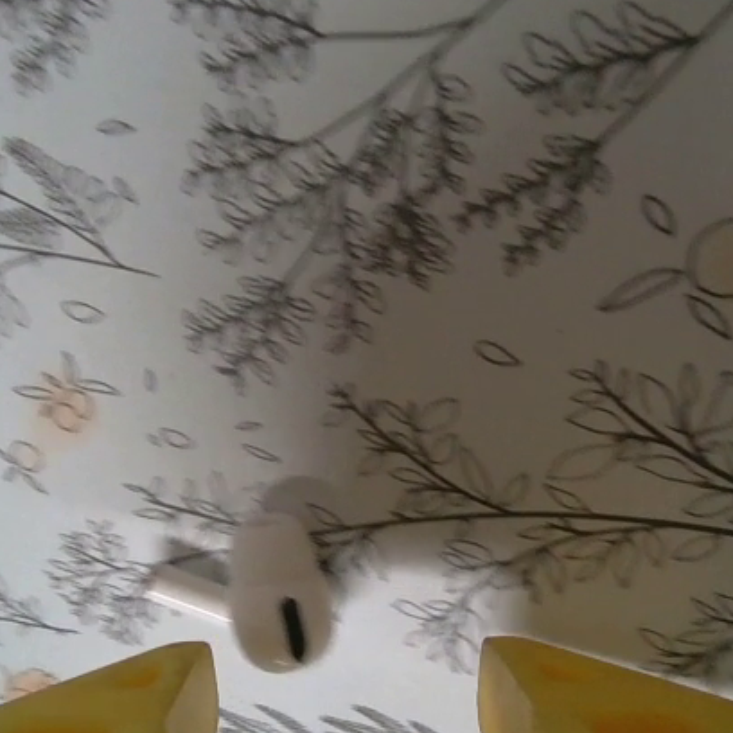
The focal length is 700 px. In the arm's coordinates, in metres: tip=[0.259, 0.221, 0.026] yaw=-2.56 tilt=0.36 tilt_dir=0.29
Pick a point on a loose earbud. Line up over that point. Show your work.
Loose earbud: at (275, 593)
Where the gripper would land: (380, 605)
Error right in the image ≈ -0.013 m
Error up in the image ≈ 0.006 m
Image right, in the arm's axes = (cos(yaw), sin(yaw)) = (cos(-2.56), sin(-2.56)) = (-0.836, -0.549)
Image up, in the arm's axes = (-sin(yaw), cos(yaw)) = (0.549, -0.836)
Move = error right × image right + error up × image up = -0.013 × (-0.836, -0.549) + 0.006 × (0.549, -0.836) = (0.014, 0.002) m
New position = tip + move = (0.259, 0.221) + (0.014, 0.002) = (0.273, 0.223) m
Length of the move = √(0.014² + 0.002²) = 0.014 m
Lined up before moving (within 0.02 m)? 0.014 < 0.02, so yes
